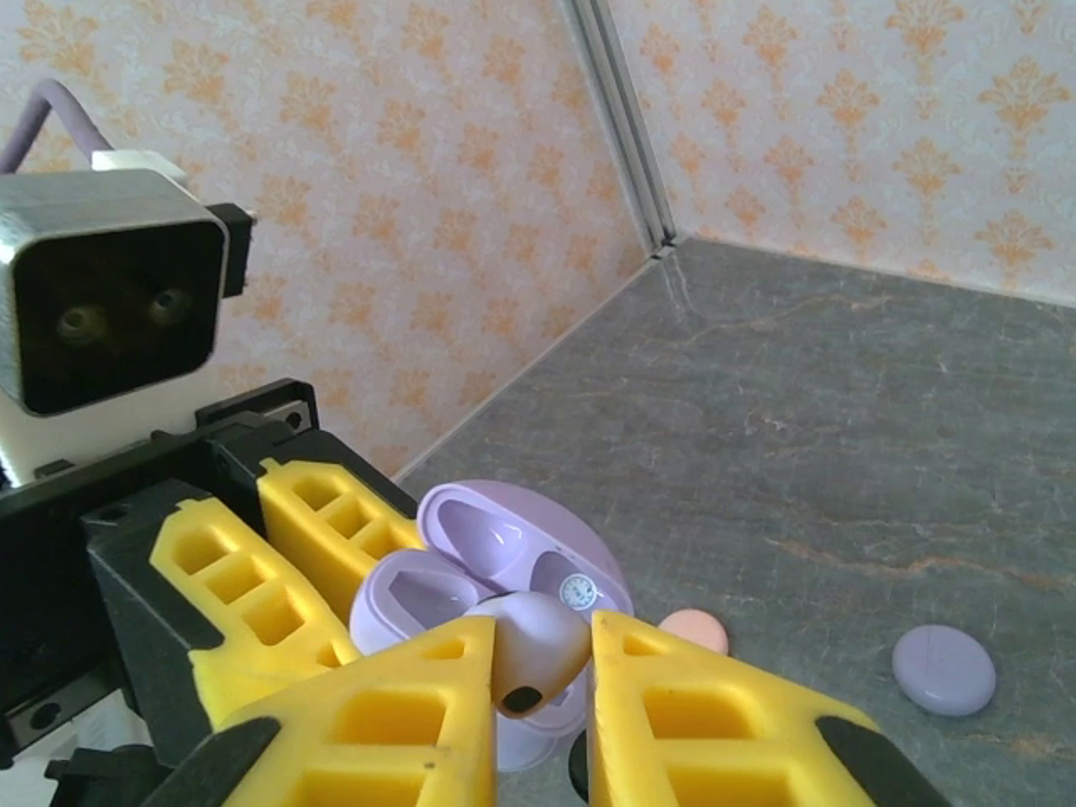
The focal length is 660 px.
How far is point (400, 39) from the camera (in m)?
0.648
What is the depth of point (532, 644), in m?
0.087
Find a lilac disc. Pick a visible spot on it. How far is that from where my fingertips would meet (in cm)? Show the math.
Where the fingertips would meet: at (547, 645), depth: about 9.3 cm
Lilac disc: at (944, 668), depth: about 35.9 cm
Ahead = object depth - fingertip depth = 35.9 - 9.3 = 26.6 cm
Right of the fingertips: about 22.0 cm
Down from the fingertips: about 11.4 cm
Total distance = sqrt(ahead^2 + right^2 + down^2) = sqrt(26.6^2 + 22.0^2 + 11.4^2) = 36.4 cm
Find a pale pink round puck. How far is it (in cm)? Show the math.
Position in the image: (690, 622)
Edge pixels: (670, 615), (726, 639)
Span in pixels = sqrt((726 - 670)^2 + (639 - 615)^2) = 61 px
True span: about 3.9 cm
Depth = focal length * true span / span in pixels = 660 * 3.9 / 61 = 42.2 cm
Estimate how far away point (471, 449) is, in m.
0.699
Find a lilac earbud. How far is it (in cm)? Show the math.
Position in the image: (543, 639)
Edge pixels: (520, 592), (551, 696)
Span in pixels = sqrt((551 - 520)^2 + (696 - 592)^2) = 109 px
True span: about 1.4 cm
Depth = focal length * true span / span in pixels = 660 * 1.4 / 109 = 8.5 cm
